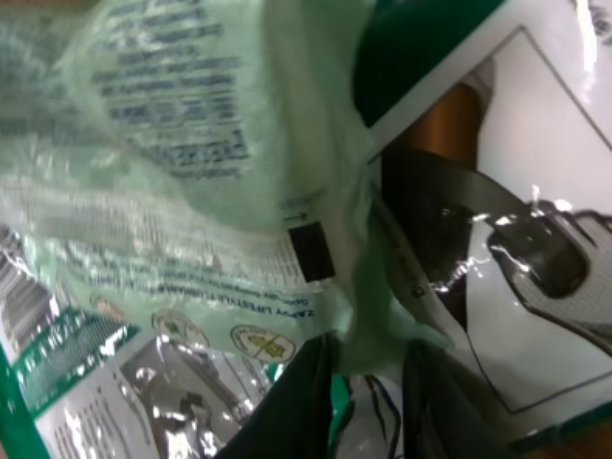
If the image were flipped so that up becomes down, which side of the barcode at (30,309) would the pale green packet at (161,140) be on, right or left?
Right.
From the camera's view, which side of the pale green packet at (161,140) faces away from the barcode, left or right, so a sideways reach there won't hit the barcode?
Right.
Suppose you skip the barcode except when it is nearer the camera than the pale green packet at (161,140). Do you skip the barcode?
Yes.
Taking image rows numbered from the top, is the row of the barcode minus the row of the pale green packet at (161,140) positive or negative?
Positive.
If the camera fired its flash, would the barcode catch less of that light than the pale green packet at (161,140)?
Yes.
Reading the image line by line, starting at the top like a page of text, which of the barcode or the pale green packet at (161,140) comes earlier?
The pale green packet.
